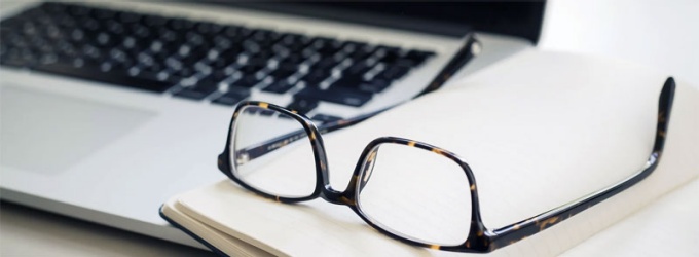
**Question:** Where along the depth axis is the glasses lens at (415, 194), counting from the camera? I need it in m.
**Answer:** About 0.473 metres.

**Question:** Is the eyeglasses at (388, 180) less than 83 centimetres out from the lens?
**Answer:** Yes

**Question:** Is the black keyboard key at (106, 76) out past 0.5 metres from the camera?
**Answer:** Yes

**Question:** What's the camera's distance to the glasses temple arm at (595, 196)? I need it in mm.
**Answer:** 474 millimetres from the camera.

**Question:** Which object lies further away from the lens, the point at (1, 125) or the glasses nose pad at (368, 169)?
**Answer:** The point at (1, 125) is the more distant one.

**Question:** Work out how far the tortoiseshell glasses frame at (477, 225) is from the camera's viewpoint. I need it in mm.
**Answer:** 442 millimetres, roughly.

